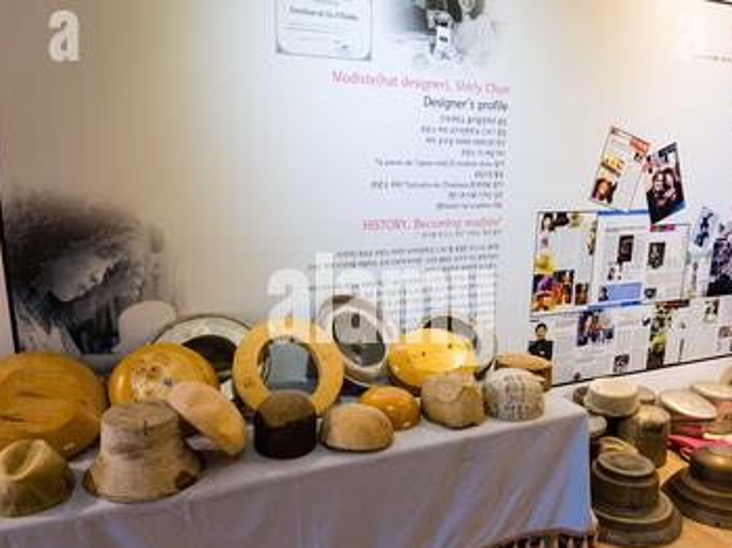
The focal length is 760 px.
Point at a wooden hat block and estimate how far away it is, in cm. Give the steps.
Position in the image: (143, 454)
Opposite edges: (88, 490), (180, 429)
Span in pixels = sqrt((180 - 88)**2 + (490 - 429)**2) = 110 px
Actual span ~ 26.0 cm
Distance from the camera = focal length * actual span / span in pixels = 760 * 26.0 / 110 = 179.6 cm
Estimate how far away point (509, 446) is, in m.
2.215
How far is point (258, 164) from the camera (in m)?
2.288
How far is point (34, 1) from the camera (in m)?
1.946
